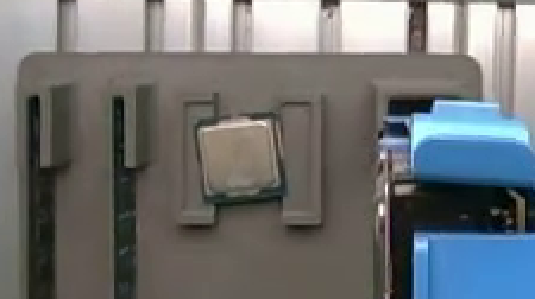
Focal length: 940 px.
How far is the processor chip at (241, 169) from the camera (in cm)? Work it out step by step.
Actual span: about 3.7 cm
Edge pixels: (235, 116), (245, 201)
Span in pixels = sqrt((245 - 235)^2 + (201 - 116)^2) = 86 px
Distance from the camera = focal length * actual span / span in pixels = 940 * 3.7 / 86 = 40.4 cm
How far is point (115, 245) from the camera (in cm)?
39.9
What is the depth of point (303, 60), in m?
0.421
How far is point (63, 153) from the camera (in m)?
0.410
